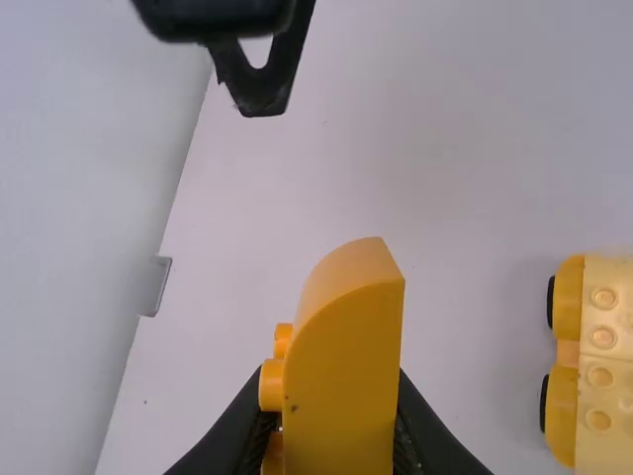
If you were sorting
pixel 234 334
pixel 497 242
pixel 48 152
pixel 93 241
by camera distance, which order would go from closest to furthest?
1. pixel 497 242
2. pixel 234 334
3. pixel 48 152
4. pixel 93 241

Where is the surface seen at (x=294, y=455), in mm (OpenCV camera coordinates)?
(-5, 35, 63)

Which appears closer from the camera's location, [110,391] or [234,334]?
[234,334]

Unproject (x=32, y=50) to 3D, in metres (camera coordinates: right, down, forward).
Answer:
(-0.271, -0.176, 0.354)

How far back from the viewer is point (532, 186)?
22.3cm

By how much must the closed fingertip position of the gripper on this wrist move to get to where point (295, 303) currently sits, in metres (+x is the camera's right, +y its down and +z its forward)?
(-0.023, 0.013, 0.203)

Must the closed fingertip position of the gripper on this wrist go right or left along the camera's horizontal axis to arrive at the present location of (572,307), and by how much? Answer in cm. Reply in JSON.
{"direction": "right", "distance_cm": 10.8}

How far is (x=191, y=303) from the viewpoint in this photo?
1.222 ft

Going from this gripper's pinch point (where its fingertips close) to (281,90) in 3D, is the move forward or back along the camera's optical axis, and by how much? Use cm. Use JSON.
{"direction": "forward", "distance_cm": 2.8}

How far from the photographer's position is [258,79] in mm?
121

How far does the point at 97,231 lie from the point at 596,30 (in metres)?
0.451

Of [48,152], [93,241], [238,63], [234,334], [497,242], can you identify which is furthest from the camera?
[93,241]

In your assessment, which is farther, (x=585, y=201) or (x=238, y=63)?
(x=585, y=201)

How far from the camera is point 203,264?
37.9 centimetres

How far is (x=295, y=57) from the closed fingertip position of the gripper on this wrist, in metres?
0.097

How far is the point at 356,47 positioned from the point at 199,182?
0.217 m

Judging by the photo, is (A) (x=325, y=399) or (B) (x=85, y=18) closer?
(A) (x=325, y=399)

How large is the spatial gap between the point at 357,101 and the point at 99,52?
28.6 cm

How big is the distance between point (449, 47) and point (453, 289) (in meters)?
0.184

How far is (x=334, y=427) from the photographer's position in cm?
6.1

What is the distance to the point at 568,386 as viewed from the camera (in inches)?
6.35

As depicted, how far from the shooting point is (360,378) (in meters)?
0.060

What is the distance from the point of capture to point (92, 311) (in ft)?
1.301

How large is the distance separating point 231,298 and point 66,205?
0.645 feet

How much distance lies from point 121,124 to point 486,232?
390mm

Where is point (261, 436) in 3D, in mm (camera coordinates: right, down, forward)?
(-12, 36, 71)

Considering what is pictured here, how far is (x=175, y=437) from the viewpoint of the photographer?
0.328m
